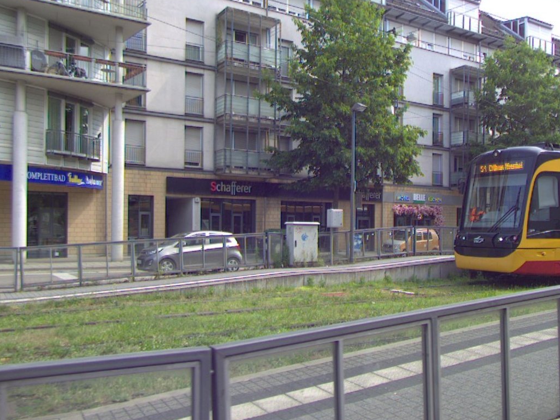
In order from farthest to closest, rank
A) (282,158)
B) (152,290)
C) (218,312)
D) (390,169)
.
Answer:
(390,169)
(282,158)
(152,290)
(218,312)

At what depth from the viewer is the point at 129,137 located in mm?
27812

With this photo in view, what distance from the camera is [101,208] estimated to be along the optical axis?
26692 mm

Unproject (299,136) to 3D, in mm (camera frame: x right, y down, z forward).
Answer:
(1000, -3450, 26654)

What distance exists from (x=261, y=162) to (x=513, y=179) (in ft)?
57.7

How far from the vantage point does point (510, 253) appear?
1276 centimetres

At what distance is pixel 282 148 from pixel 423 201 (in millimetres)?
13216

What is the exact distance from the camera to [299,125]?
24.6 m

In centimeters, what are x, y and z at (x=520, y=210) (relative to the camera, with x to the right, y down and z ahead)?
(596, 2, 1315)

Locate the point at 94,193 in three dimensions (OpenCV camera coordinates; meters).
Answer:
(-8.97, -0.74, 26.53)

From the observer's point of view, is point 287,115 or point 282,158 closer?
point 282,158

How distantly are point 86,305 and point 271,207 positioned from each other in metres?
22.6

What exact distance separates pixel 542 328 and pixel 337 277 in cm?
739

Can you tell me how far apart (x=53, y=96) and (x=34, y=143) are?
7.61 ft

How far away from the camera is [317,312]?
8649 mm

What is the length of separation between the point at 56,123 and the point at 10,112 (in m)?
2.25

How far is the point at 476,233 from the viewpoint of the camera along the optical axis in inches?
532

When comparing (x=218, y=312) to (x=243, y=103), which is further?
(x=243, y=103)

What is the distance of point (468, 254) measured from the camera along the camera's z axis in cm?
1380

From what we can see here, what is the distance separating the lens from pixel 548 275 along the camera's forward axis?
1489cm

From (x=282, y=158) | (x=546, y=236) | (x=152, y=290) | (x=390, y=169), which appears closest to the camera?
(x=152, y=290)

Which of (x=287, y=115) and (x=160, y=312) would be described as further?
(x=287, y=115)

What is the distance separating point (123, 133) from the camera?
27.6 meters
